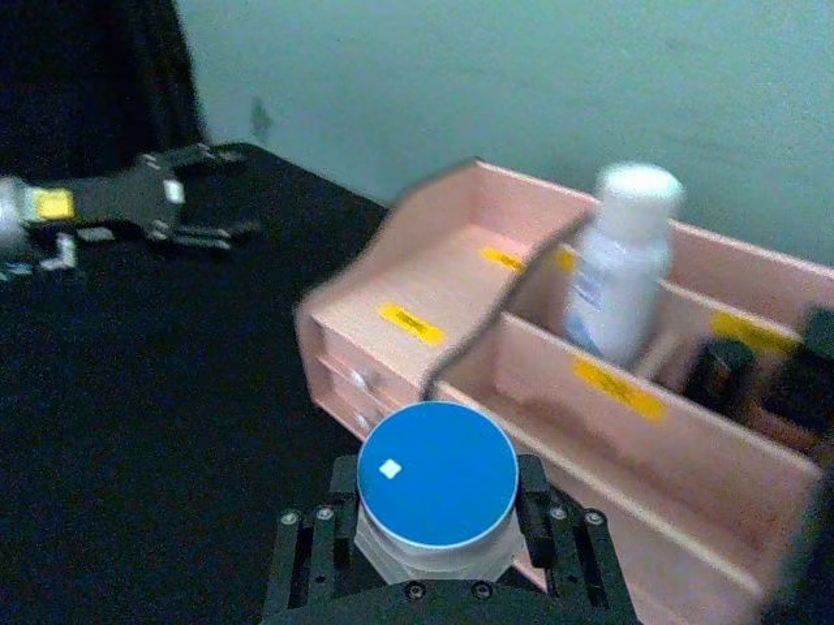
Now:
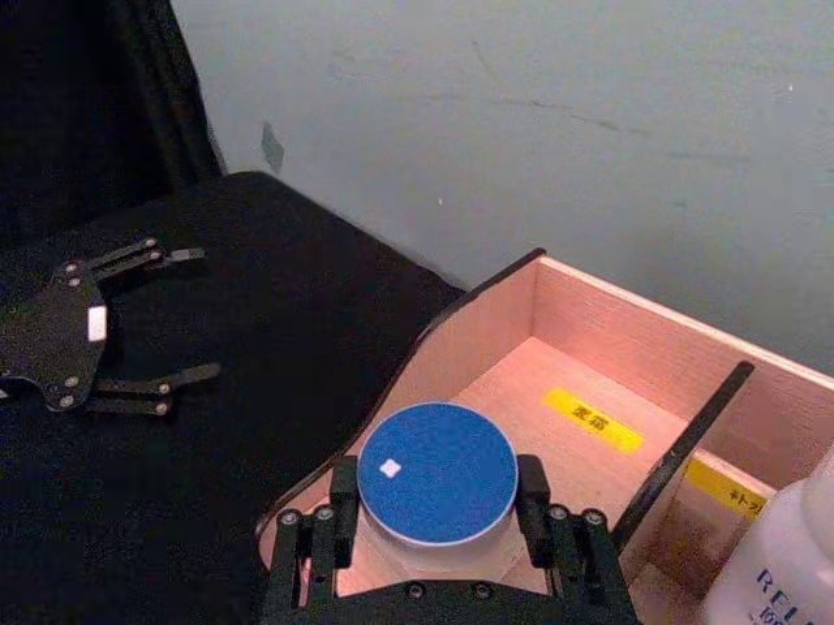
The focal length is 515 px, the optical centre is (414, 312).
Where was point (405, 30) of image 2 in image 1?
[382, 18]
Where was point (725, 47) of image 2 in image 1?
[587, 27]
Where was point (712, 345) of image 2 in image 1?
[577, 201]
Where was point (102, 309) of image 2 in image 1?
[176, 183]
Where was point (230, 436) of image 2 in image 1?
[247, 313]
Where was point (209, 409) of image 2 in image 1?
[228, 298]
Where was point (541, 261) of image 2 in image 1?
[476, 162]
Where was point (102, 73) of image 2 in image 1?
[109, 52]
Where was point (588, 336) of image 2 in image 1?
[508, 214]
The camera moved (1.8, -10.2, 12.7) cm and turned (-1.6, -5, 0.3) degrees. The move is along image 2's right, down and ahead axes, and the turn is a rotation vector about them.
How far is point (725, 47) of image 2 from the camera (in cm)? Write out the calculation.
Match in image 1: (587, 27)
Lens distortion: small
With the camera's turn undone = (587, 27) rotated by (1.6, 5, -0.3) degrees = (640, -3)
Disparity in x = 640 − 725 = -85 px
Pixels from centre = 640 − 414 = 226 px
Depth = (focal length × move right − pixels from centre × move ahead) / disparity = (515 × 1.8 − 226 × 12.7) / (-85) = (927 − 2870.2) / (-85) = -1943.2 / (-85) = 22.9 cm
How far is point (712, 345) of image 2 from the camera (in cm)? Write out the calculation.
Match in image 1: (577, 201)
Lens distortion: small
With the camera's turn undone = (577, 201) rotated by (1.6, 5, -0.3) degrees = (629, 181)
Disparity in y = 181 − 345 = -164 px
Pixels from centre = 181 − 312 = -131 px
Depth = (focal length × move down − pixels from centre × move ahead) / disparity = (515 × (-10.2) − (-131) × 12.7) / (-164) = (-5253 − (-1663.7)) / (-164) = -3589.3 / (-164) = 21.9 cm
